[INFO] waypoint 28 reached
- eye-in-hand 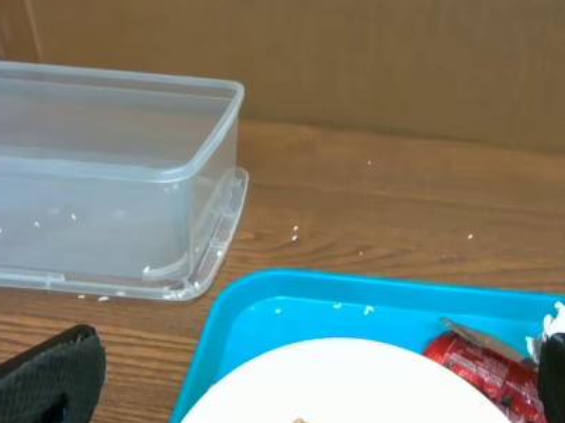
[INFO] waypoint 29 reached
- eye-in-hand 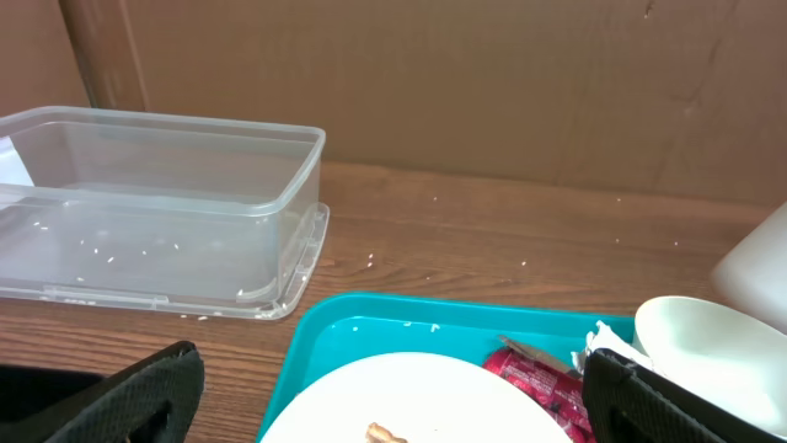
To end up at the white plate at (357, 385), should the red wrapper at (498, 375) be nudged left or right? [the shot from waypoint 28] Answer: Left
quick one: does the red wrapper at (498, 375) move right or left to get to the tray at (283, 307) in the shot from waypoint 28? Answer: Left
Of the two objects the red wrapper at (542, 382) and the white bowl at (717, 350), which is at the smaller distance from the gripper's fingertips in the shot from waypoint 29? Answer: The red wrapper
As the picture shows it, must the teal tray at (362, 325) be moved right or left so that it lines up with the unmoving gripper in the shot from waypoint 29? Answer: Right
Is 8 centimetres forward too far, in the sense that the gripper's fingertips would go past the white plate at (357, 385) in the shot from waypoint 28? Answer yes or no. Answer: No
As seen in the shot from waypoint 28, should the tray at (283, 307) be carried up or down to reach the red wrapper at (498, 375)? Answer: Down
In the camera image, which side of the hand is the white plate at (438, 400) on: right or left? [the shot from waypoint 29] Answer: Right
